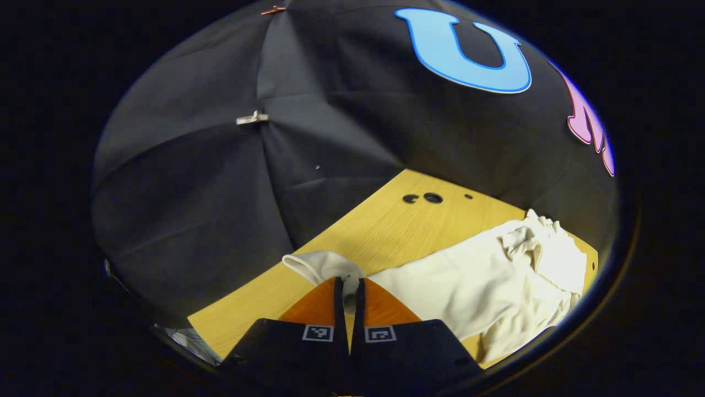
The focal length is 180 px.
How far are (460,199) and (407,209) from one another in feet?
0.595

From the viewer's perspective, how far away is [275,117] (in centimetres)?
45.6

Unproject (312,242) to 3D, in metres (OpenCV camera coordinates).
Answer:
(-0.075, 0.086, 0.323)

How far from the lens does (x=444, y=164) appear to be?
18.12 inches

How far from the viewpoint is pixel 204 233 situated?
0.417 metres

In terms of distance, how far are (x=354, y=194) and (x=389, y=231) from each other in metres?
0.303

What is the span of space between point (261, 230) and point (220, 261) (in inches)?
8.63

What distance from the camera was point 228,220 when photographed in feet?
1.566

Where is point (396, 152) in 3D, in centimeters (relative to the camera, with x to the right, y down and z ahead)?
(14.1, -18.0, 51.9)

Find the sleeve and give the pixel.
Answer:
[322, 264]

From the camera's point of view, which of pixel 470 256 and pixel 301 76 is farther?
pixel 301 76

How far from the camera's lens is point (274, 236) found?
24.55 inches

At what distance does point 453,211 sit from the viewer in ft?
1.292

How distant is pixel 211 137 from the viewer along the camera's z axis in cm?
35.6

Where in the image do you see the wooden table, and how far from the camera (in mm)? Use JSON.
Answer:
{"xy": [385, 220], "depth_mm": 376}

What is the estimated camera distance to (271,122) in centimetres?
46.2

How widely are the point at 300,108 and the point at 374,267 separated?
1.715 feet

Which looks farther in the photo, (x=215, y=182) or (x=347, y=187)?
(x=347, y=187)

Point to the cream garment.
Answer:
[484, 286]
